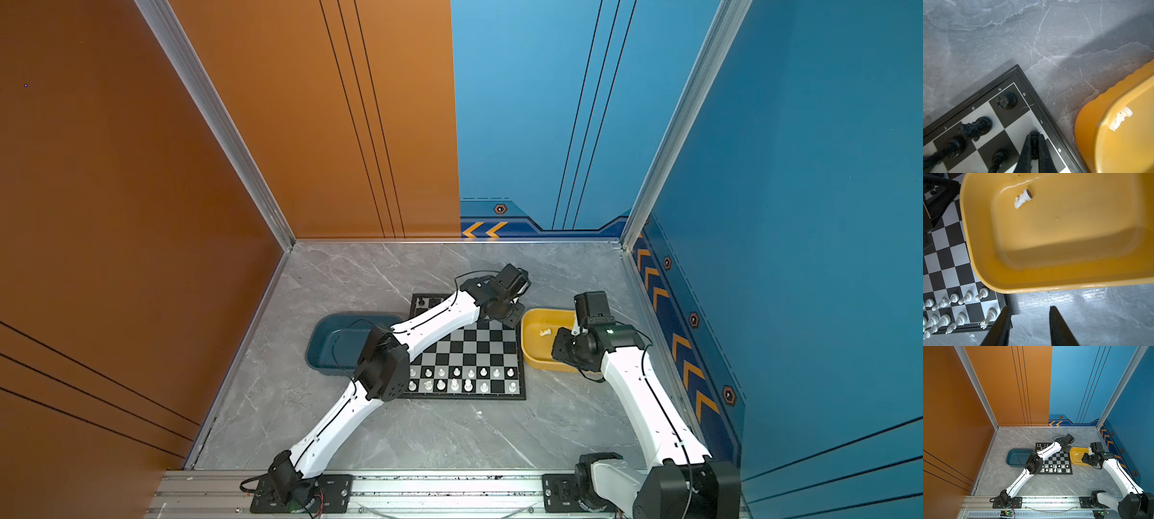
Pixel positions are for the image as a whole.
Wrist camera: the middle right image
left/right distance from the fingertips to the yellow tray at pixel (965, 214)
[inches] 3.3 inches to the left
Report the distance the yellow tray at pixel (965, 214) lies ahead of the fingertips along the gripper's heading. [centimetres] About 10.2 centimetres
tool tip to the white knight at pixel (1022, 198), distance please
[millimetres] About 153 millimetres
